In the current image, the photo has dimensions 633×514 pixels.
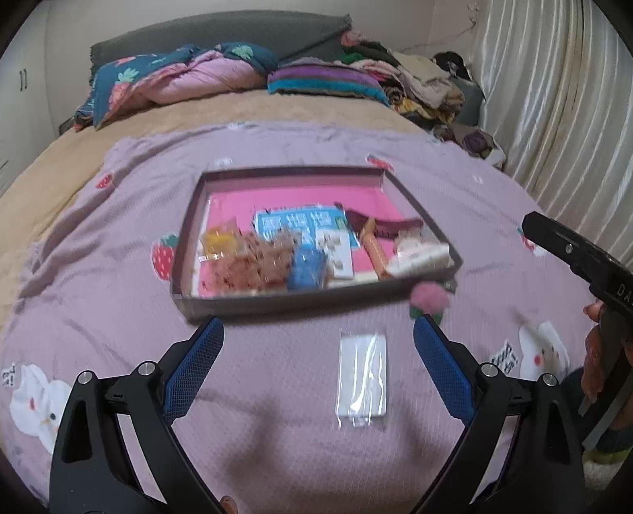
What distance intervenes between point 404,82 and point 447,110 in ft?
1.303

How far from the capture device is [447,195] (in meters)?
0.419

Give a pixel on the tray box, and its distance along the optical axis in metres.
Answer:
(284, 305), 0.213 metres

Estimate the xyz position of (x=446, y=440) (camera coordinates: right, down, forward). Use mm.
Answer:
(114, 163, 150)

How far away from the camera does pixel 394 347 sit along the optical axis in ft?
0.698

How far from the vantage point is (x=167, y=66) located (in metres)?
0.723

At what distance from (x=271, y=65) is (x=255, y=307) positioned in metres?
1.292

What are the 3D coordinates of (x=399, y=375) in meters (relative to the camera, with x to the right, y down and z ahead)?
(0.074, 0.105, 0.194)

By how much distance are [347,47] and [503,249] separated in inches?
75.88

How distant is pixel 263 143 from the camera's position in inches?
19.02

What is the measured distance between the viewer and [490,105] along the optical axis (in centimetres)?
126.1

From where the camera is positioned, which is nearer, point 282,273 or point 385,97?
point 282,273

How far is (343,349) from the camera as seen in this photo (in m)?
0.203

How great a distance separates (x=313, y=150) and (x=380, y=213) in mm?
225

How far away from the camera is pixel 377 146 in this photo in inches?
21.56

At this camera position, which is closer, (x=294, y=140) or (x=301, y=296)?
(x=301, y=296)

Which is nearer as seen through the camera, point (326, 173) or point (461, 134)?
point (326, 173)

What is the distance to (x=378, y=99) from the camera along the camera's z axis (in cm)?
106.6
